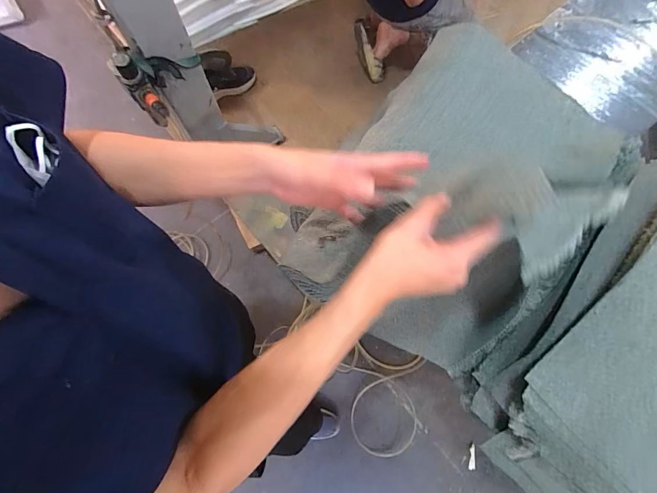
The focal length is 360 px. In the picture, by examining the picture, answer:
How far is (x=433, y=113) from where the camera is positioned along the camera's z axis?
0.593 meters

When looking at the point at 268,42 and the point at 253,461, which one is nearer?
the point at 253,461

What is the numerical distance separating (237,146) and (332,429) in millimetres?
1255

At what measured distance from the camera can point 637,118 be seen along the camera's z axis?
931 mm

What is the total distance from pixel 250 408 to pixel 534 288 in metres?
0.542

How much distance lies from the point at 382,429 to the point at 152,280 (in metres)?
1.257

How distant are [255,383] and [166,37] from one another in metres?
0.786

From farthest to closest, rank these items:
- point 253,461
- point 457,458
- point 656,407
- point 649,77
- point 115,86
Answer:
1. point 115,86
2. point 457,458
3. point 649,77
4. point 656,407
5. point 253,461

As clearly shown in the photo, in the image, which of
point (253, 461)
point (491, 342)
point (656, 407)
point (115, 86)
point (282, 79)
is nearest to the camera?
point (253, 461)

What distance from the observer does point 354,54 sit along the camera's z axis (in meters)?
1.530

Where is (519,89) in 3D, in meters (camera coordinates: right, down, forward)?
(0.356, -0.293, 0.676)

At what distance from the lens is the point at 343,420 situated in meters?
1.366

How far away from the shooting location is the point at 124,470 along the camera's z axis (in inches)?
9.75

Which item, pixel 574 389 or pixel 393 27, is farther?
pixel 393 27

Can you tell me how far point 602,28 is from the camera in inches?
39.61

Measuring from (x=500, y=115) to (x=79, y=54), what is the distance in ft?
7.306

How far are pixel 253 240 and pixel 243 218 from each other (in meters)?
0.098

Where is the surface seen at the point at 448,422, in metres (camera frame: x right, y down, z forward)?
(0.453, 0.665, 1.367)

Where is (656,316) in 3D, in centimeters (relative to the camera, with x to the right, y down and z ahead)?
(42.1, 9.0, 46.6)

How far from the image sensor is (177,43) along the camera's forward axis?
32.22 inches

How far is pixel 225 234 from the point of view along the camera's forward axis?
1533mm

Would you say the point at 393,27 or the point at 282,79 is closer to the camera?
the point at 393,27

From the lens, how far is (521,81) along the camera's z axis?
2.247 feet
